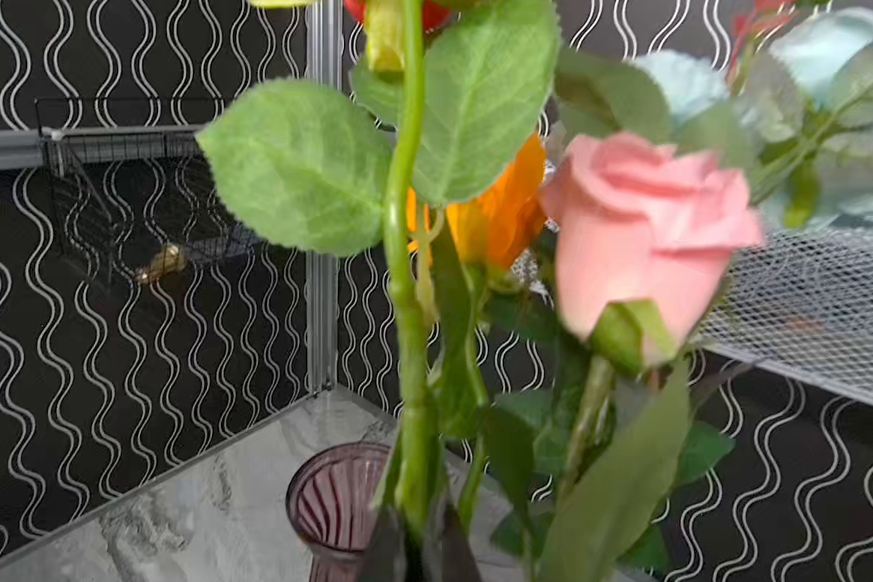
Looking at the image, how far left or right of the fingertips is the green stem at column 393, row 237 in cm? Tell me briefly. About 0.5 cm left, I think.
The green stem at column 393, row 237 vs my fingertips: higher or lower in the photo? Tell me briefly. In the photo, the green stem at column 393, row 237 appears higher than the fingertips.
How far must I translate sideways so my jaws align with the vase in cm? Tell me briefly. 6.6 cm left, roughly.
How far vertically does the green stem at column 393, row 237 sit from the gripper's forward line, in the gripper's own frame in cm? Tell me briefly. 5.2 cm up.
